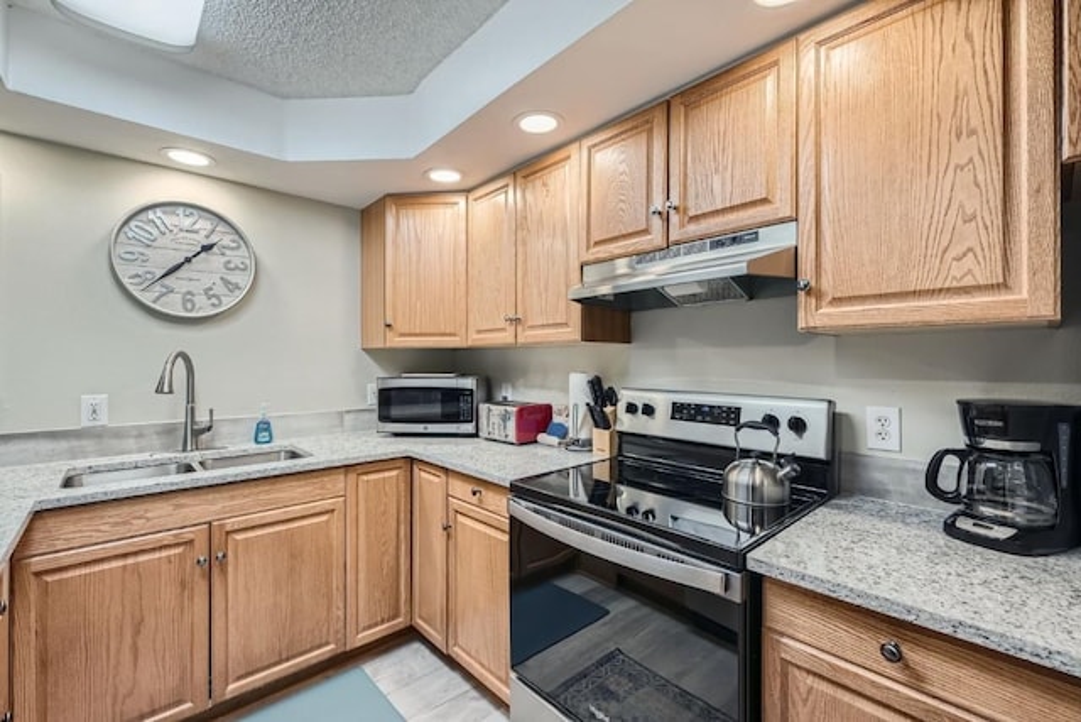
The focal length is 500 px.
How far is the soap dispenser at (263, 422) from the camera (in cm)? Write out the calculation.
Edge pixels: (263, 405), (263, 444)
Physical span ≈ 18.1 cm
Span in pixels = 444 - 405 = 39 px
Depth = focal length * physical span / span in pixels = 500 * 18.1 / 39 = 232.1 cm
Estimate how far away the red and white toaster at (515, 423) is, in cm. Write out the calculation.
Edge pixels: (478, 416), (552, 421)
Physical span ≈ 33.1 cm
Span in pixels = sqrt((552 - 478)^2 + (421 - 416)^2) = 74 px
Depth = focal length * physical span / span in pixels = 500 * 33.1 / 74 = 223.6 cm
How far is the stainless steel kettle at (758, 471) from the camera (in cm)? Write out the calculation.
Edge pixels: (759, 420), (759, 507)
Physical span ≈ 22.5 cm
Span in pixels = 507 - 420 = 87 px
Depth = focal length * physical span / span in pixels = 500 * 22.5 / 87 = 129.3 cm
